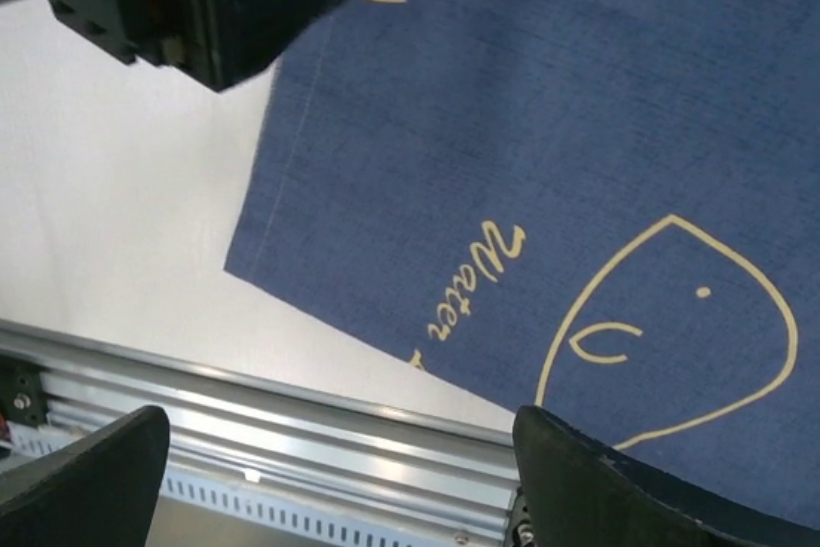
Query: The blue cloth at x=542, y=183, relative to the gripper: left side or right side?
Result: right
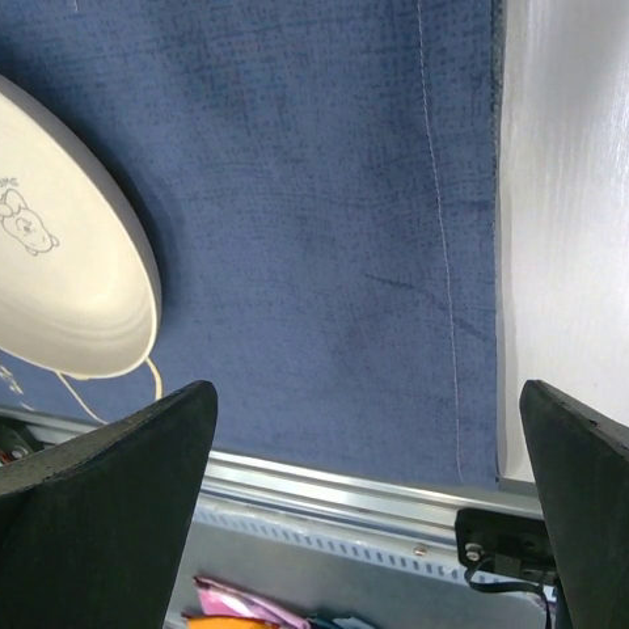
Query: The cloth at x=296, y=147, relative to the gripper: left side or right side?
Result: left
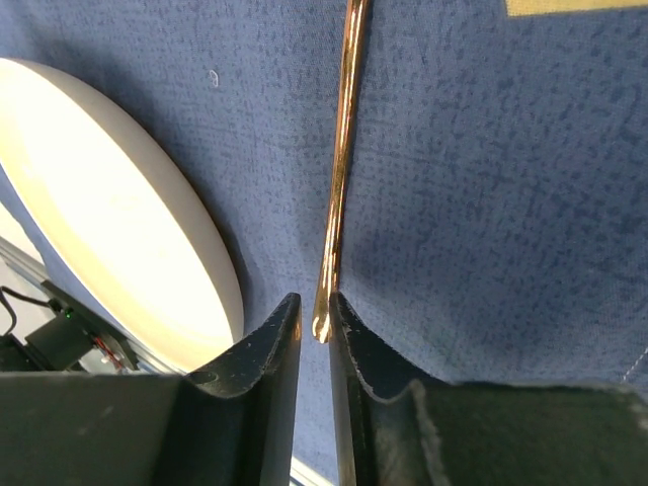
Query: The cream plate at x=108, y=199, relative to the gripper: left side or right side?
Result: left
